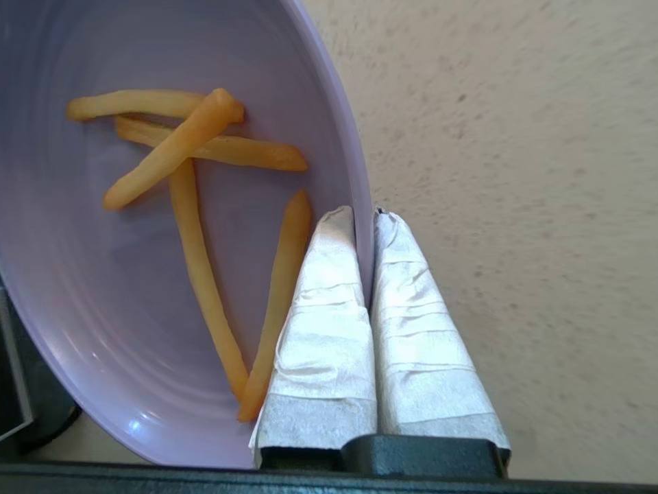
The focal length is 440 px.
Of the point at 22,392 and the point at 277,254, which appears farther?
the point at 22,392

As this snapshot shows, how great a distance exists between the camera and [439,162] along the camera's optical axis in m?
0.231

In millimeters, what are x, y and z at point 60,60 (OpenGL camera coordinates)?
(-108, 75, -174)

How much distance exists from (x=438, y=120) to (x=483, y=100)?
0.91 inches

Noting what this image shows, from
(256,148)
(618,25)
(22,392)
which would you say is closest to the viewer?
(256,148)

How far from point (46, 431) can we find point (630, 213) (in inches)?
15.77

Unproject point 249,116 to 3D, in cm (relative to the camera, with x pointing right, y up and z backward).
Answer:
(-2.8, 4.7, -15.8)

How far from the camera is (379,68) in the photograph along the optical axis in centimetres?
23.3

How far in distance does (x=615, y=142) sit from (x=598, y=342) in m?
0.096

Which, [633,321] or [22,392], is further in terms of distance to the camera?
[22,392]

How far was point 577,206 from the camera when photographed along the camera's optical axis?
215mm

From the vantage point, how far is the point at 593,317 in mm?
220

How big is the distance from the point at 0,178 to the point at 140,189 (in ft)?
0.230

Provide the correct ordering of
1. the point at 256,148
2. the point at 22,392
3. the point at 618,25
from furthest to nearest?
the point at 22,392 → the point at 618,25 → the point at 256,148

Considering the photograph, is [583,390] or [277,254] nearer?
[277,254]

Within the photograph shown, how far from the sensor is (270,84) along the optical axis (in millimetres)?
149

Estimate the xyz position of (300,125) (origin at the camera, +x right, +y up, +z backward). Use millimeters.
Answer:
(-10, 40, -147)

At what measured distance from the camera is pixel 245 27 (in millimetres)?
145

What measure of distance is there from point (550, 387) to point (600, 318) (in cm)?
4.3

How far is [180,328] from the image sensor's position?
19.1 cm

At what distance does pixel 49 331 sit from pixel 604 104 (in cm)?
27.0

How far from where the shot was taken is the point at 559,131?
0.697ft

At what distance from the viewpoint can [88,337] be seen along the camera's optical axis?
193 millimetres
